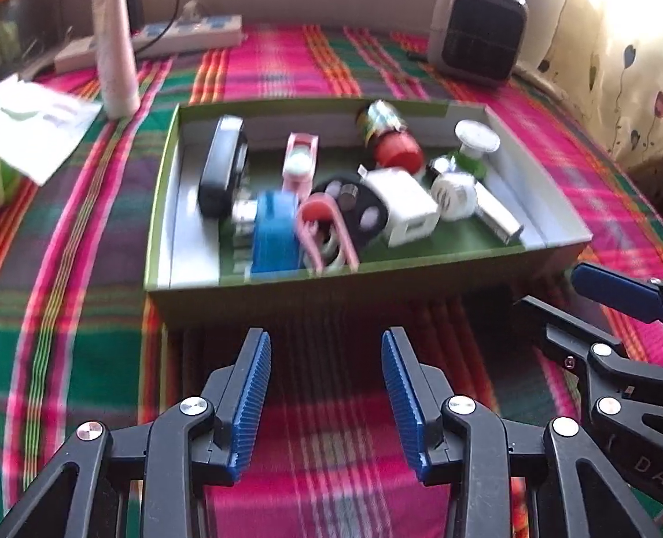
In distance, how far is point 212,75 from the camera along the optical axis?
30.0 centimetres

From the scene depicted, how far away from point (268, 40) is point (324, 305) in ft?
1.29

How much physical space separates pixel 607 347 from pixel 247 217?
0.17m

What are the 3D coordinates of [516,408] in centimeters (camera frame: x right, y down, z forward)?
(8.9, 6.9, 14.7)

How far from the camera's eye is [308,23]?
481 mm

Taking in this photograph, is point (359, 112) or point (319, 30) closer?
point (359, 112)

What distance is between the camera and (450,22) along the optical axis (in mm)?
322

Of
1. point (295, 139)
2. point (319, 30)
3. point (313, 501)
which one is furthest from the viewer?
point (319, 30)

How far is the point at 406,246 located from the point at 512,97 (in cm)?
34.1

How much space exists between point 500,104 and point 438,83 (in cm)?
8.0

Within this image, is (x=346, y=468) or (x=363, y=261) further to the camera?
(x=363, y=261)

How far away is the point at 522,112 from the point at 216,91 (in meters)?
0.35

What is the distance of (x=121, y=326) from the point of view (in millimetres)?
146

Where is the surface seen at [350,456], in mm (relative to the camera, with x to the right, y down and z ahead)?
(8, 75, 129)

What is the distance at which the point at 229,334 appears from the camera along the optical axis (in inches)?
6.03

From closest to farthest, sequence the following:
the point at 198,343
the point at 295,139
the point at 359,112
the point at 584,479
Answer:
the point at 584,479
the point at 198,343
the point at 295,139
the point at 359,112

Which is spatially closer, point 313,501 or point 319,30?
point 313,501

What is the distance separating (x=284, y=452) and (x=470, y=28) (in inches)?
17.31

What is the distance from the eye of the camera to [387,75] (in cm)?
34.9

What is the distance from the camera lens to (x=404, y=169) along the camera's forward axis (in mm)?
215

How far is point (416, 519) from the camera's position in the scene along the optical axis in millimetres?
114

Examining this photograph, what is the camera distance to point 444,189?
0.20 meters

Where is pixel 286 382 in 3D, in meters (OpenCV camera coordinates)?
(-0.019, 0.048, 0.145)
